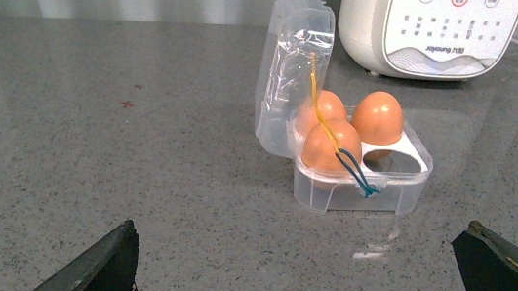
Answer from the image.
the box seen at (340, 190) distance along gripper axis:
14 centimetres
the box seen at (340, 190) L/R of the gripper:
right
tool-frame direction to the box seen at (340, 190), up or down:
down
